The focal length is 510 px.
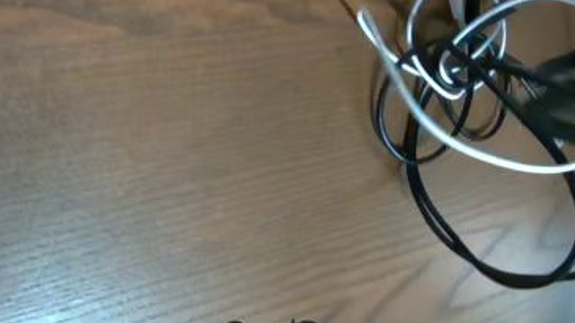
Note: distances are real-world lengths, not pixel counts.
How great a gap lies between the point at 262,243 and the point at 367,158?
92 mm

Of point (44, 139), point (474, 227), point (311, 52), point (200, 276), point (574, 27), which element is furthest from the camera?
point (574, 27)

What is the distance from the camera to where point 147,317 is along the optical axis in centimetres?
25.9

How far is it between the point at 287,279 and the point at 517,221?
248 millimetres

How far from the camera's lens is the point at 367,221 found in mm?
344

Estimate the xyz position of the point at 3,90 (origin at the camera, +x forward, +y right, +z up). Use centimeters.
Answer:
(20.9, -11.8, 2.9)

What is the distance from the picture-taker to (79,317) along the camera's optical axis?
0.239 metres

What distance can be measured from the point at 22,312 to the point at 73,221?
46mm

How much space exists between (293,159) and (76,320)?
0.144 m

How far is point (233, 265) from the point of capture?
28.6 cm

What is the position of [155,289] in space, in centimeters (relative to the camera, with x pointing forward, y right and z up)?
(26.0, -6.8, -6.6)

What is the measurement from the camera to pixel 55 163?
0.735 ft

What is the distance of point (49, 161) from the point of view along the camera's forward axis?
8.77 inches

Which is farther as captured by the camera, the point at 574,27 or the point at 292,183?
the point at 574,27

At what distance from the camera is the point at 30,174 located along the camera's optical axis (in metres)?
0.219

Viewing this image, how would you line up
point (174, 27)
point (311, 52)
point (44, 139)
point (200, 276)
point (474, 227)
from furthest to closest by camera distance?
point (474, 227)
point (311, 52)
point (200, 276)
point (174, 27)
point (44, 139)

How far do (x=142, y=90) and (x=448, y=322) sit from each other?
0.309 metres

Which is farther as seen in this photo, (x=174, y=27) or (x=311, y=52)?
(x=311, y=52)

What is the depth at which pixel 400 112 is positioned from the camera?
34.8 cm

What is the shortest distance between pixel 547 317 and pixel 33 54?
0.511m

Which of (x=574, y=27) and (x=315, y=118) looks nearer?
(x=315, y=118)

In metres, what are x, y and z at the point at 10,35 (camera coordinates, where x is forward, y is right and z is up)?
(0.208, -0.115, 0.052)

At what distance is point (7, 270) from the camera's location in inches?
8.58
